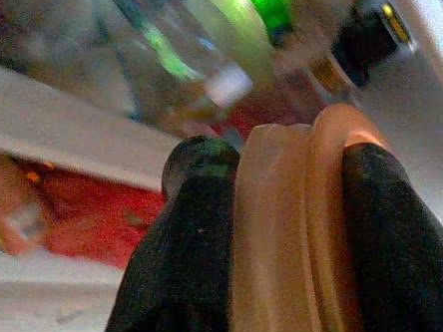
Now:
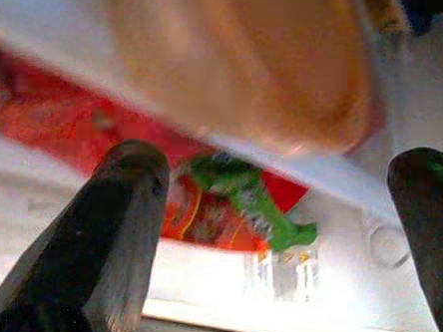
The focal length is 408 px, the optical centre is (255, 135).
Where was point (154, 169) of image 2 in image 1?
on the gripper
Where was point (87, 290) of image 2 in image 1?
on the gripper
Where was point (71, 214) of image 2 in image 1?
on the gripper
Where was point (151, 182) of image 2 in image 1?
on the gripper
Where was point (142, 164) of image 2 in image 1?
on the gripper
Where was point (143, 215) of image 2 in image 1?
on the gripper
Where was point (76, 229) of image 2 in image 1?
on the gripper
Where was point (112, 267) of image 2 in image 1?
on the gripper
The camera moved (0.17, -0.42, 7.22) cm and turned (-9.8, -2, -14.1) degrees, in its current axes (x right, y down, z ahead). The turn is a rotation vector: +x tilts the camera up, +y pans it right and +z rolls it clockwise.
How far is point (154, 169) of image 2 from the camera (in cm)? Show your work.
In image 1: it moves with the camera, so can't triangulate
Estimated depth ≈ 8.8 cm
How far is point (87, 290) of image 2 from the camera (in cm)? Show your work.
In image 1: it moves with the camera, so can't triangulate
Estimated depth ≈ 5.6 cm
